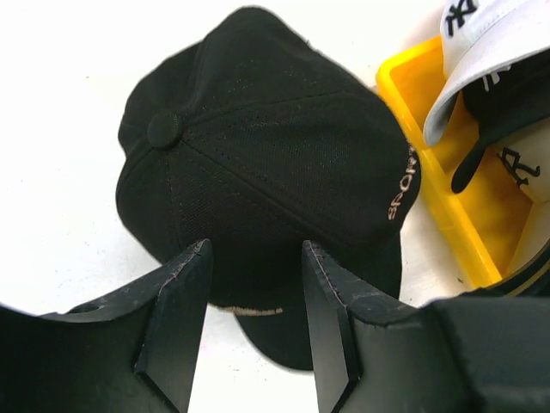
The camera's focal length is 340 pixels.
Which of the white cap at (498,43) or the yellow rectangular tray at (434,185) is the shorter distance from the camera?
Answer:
the white cap
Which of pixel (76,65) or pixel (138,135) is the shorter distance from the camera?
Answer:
pixel (138,135)
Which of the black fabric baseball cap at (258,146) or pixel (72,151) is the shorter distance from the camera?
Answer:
the black fabric baseball cap at (258,146)
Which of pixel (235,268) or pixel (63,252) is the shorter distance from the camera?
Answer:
pixel (235,268)
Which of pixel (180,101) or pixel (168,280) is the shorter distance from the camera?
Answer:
pixel (168,280)
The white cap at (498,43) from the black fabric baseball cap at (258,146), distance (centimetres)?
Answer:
21.3 cm
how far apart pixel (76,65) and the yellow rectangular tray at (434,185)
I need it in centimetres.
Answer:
42.5 cm
